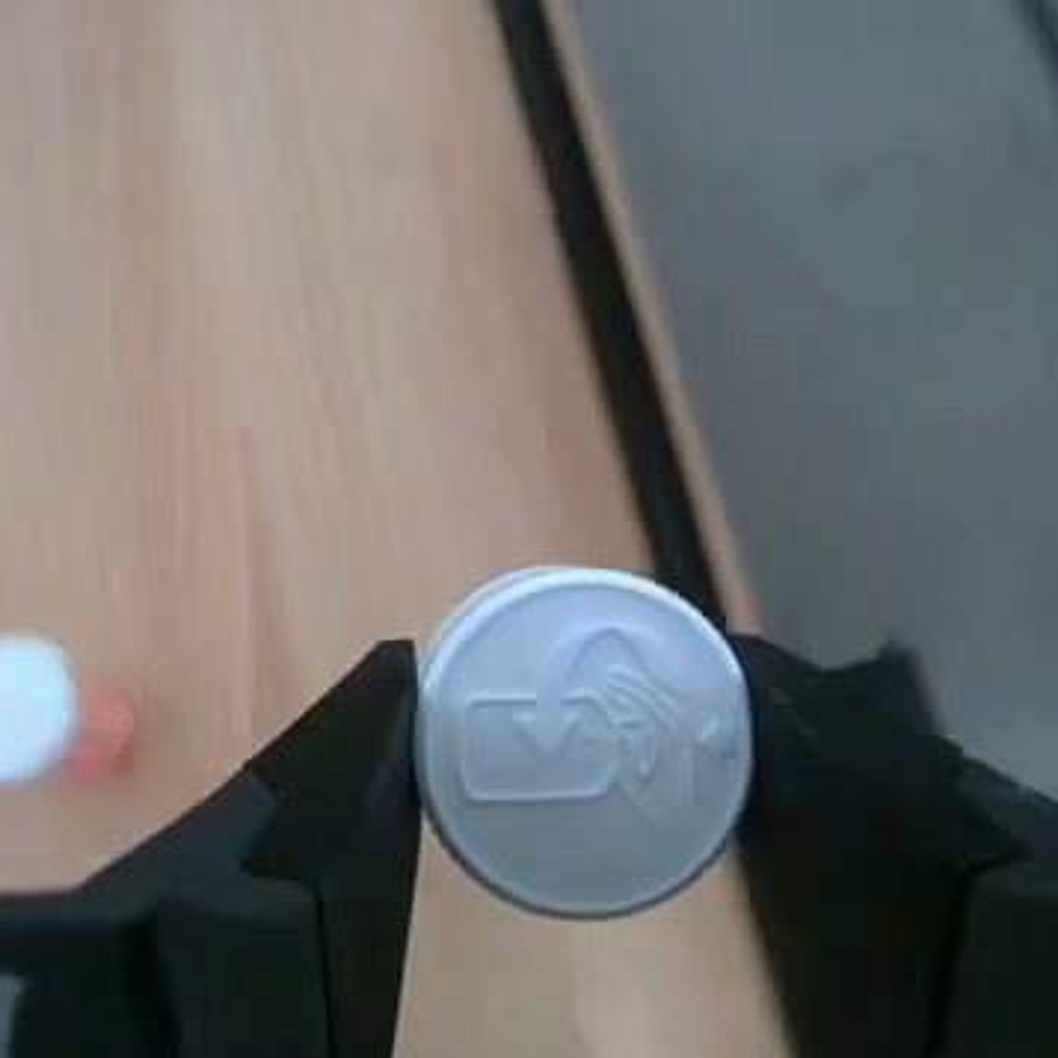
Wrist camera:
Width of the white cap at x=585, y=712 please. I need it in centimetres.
3.1 centimetres.
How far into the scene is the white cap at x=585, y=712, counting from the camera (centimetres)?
9.1 centimetres.
